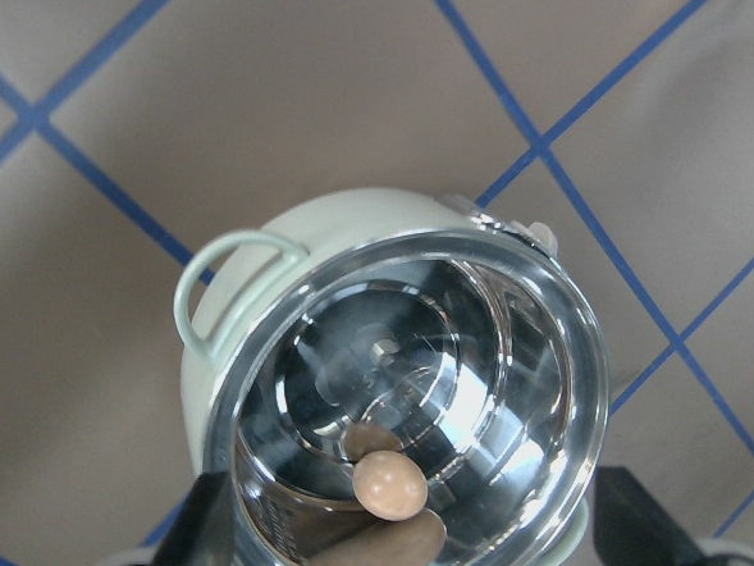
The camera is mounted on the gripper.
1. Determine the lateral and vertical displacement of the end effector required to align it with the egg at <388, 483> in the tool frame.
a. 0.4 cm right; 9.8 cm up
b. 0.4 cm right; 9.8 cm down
b. 0.4 cm right; 9.8 cm down
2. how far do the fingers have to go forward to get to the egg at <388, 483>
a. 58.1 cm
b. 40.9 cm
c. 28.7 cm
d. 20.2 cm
d. 20.2 cm
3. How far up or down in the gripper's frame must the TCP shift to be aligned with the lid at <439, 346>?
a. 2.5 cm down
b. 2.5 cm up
a. 2.5 cm down
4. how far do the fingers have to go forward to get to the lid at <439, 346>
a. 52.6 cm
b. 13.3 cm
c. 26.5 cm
c. 26.5 cm
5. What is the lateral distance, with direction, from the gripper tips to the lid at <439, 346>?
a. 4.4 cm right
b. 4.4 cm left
a. 4.4 cm right
